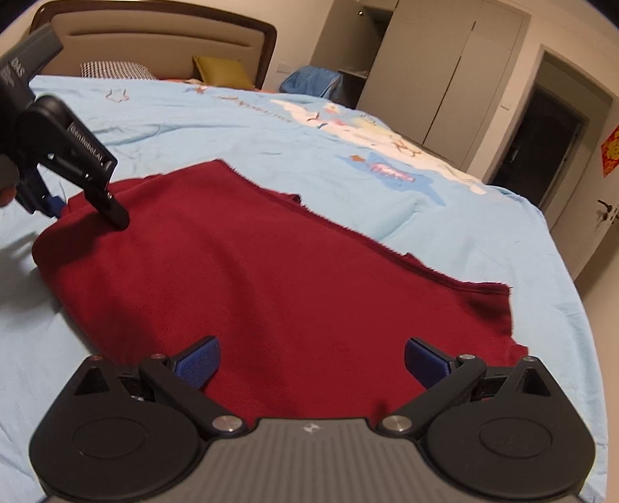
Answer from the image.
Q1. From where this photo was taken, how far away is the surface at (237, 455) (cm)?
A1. 4.4 cm

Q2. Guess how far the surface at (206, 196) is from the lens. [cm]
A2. 29.4 cm

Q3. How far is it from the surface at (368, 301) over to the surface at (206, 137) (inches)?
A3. 18.5 in

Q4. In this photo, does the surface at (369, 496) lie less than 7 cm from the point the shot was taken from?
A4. yep

